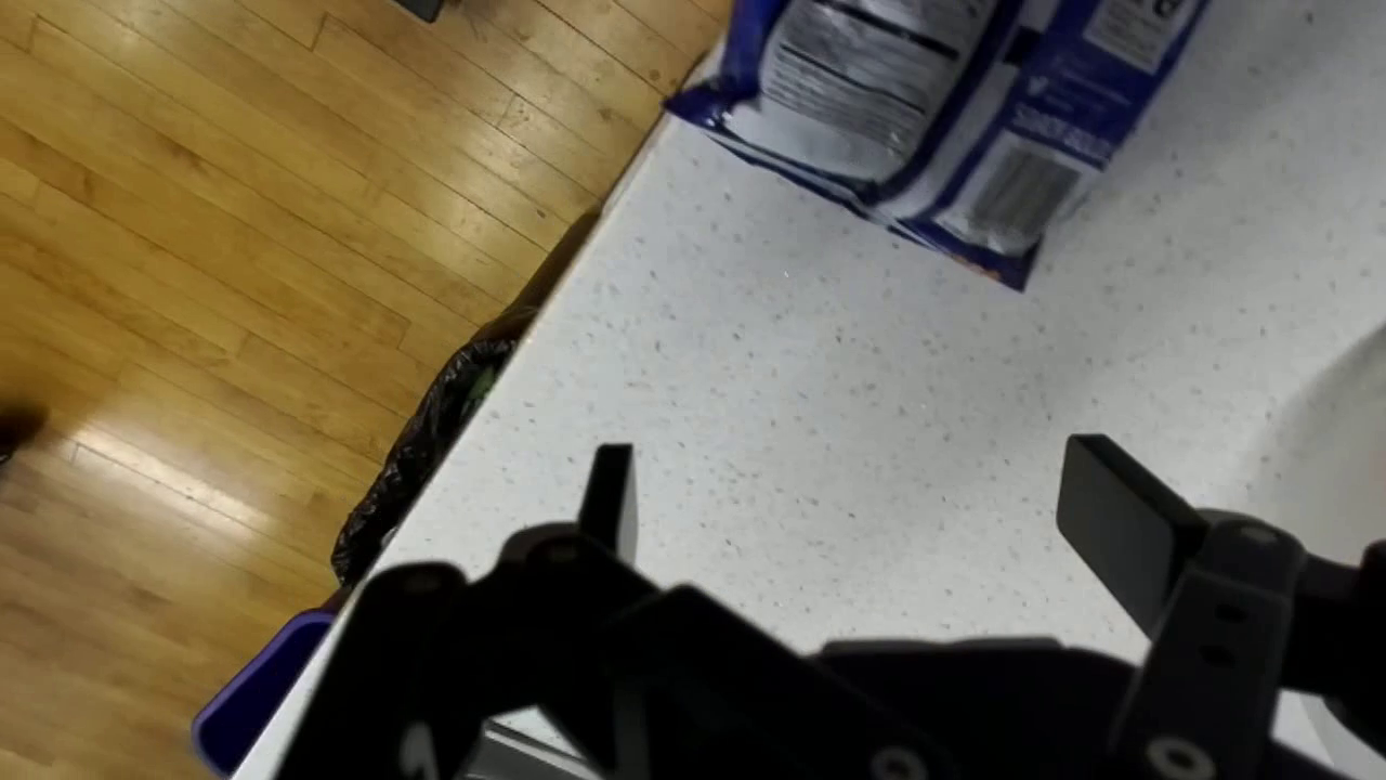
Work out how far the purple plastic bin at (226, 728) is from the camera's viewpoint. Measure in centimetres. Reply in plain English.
I'd say 94.2 cm.

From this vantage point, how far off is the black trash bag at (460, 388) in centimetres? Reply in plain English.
The black trash bag at (460, 388) sits about 73.8 cm away.

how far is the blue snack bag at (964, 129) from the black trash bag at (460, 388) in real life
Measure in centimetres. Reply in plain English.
60.5 cm or so.

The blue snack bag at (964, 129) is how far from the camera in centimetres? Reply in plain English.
About 21.6 cm.

